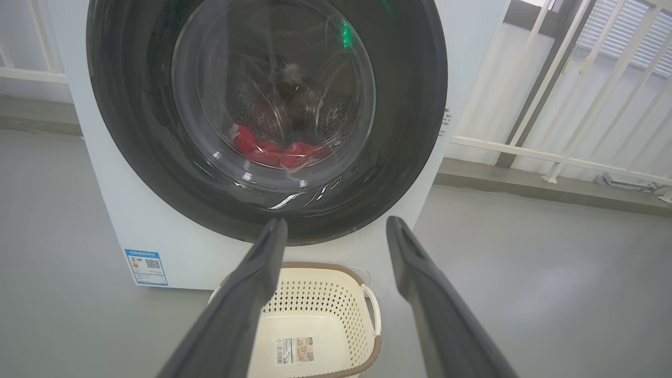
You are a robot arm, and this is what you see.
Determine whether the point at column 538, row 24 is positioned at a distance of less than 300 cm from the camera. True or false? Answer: True
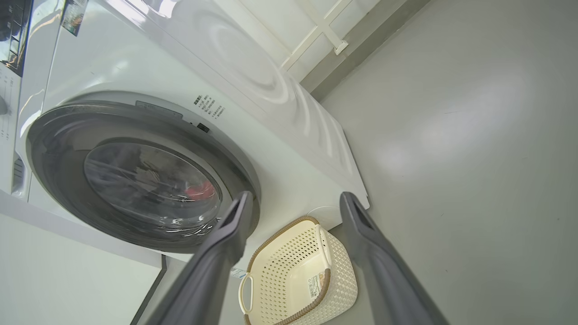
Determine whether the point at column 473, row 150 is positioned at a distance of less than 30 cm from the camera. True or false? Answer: False
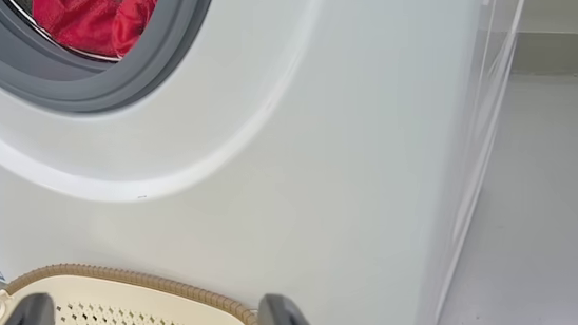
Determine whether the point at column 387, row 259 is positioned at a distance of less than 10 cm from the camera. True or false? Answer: False
